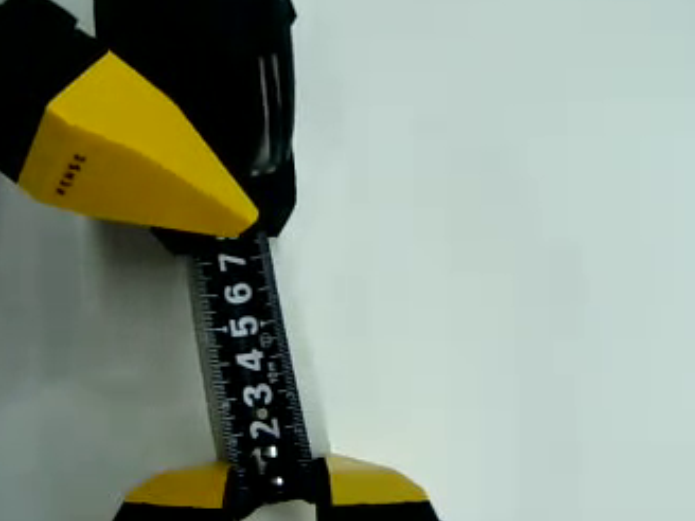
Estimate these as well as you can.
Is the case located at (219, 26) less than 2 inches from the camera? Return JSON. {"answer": false}
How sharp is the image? The image is somewhat soft and blurry, though the large numbers are readable.
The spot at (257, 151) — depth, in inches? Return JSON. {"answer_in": 4}
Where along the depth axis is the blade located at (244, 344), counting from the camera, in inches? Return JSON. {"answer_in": 4}
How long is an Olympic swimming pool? 50 metres
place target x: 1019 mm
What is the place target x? 1019 mm
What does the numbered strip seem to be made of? It looks like thin coated metal.
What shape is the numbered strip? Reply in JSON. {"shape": "long narrow strip"}
